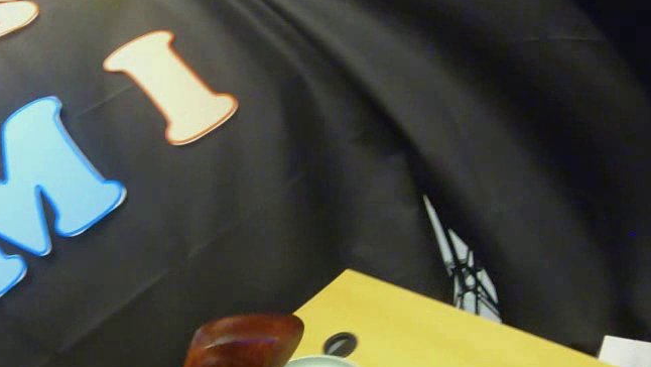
depth from camera for the spot at pixel (328,80)
71.9 centimetres
Say how far the spot at pixel (45,64) is from the spot at pixel (328,80).
59.7 centimetres
Give me the range from the camera to the spot at pixel (246,16).
69.7 centimetres
Between the spot at pixel (248,285) and the spot at pixel (237,154), what's the distance?
29.1 centimetres
How far into the scene is the spot at pixel (237,154), counting from the camera?
61.7 centimetres
